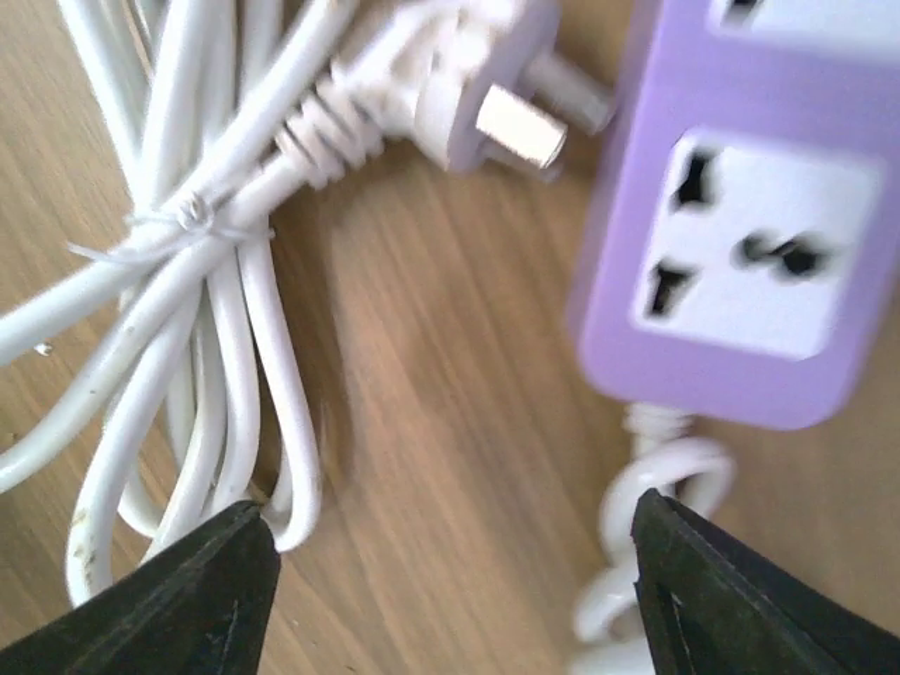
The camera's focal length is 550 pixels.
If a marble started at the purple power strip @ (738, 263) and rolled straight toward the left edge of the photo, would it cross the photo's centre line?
yes
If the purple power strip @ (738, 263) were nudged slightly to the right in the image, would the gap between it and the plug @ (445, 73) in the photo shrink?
no
